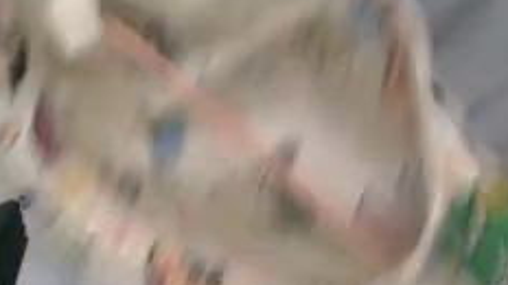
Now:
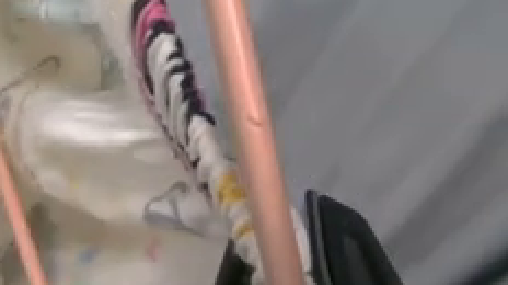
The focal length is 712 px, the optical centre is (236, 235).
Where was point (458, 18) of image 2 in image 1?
out of view
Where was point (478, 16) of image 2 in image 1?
out of view
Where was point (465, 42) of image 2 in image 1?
out of view
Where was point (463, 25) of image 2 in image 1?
out of view
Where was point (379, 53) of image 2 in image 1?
out of view
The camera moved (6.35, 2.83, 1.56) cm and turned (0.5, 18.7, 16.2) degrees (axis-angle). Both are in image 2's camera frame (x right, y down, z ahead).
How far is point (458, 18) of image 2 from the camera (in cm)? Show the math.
In image 1: out of view, so can't triangulate
Depth ≈ 115.3 cm
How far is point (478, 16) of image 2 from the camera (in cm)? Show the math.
In image 1: out of view, so can't triangulate
Depth ≈ 113.3 cm
